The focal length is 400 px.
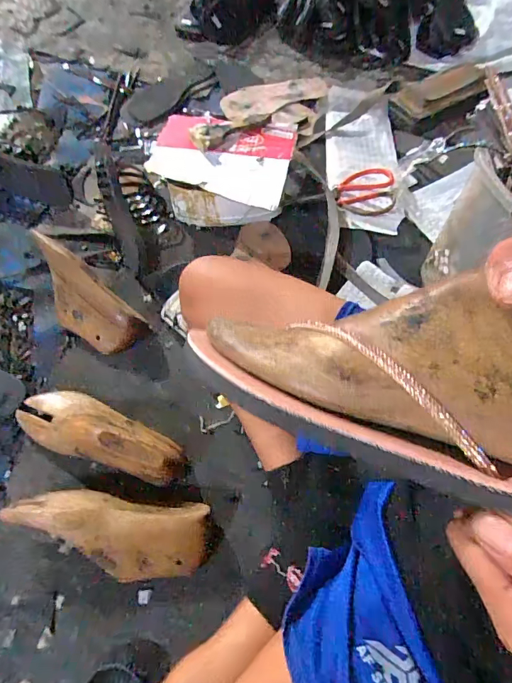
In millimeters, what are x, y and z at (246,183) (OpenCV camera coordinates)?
(-14, -242, 613)

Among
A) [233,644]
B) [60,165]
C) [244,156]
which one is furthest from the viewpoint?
[60,165]

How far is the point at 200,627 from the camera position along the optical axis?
1.475 ft

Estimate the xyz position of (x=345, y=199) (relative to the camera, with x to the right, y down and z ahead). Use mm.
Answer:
(157, -249, 701)

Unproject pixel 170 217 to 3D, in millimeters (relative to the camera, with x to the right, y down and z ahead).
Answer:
(-149, -216, 694)

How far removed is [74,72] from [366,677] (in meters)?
1.072

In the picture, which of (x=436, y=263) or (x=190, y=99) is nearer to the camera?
(x=436, y=263)

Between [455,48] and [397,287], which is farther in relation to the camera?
[455,48]

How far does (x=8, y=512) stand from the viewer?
1.446ft

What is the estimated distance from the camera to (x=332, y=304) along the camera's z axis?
0.473 m

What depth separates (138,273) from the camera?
2.123 ft

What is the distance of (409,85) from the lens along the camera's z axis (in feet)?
2.839

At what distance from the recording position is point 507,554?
166 mm

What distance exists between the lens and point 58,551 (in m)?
0.480

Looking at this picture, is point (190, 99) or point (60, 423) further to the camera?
point (190, 99)

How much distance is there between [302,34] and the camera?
3.093 ft

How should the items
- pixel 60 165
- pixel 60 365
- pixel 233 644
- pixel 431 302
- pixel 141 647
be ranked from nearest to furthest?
pixel 431 302, pixel 233 644, pixel 141 647, pixel 60 365, pixel 60 165

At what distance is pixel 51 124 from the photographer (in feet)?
2.560

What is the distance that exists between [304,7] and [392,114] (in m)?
0.333

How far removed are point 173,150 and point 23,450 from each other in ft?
1.617

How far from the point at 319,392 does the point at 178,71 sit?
0.930 m

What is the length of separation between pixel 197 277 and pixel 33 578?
407 mm

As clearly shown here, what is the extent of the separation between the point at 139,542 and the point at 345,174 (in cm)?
66.6
